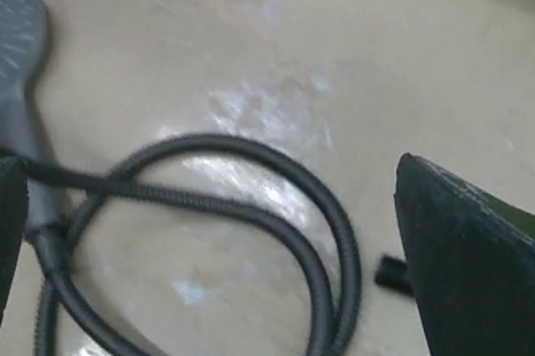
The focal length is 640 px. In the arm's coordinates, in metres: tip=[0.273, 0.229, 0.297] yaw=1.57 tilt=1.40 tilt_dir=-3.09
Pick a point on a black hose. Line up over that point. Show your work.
Black hose: at (332, 326)
Where the gripper would land: (347, 336)
Error right in the image ≈ -0.008 m
Error up in the image ≈ 0.006 m
Image right, in the arm's axes = (cos(yaw), sin(yaw)) = (cos(1.57), sin(1.57)) = (0.001, 1.000)
Image up, in the arm's axes = (-sin(yaw), cos(yaw)) = (-1.000, 0.001)
Move = error right * image right + error up * image up = -0.008 * (0.001, 1.000) + 0.006 * (-1.000, 0.001) = (-0.006, -0.008) m
Target = tip + move = (0.273, 0.229) + (-0.006, -0.008) = (0.267, 0.221) m
Distance to move = sqrt((-0.006)^2 + (-0.008)^2) = 0.010 m
Lined up already (within 0.02 m)? 0.010 < 0.02, so yes
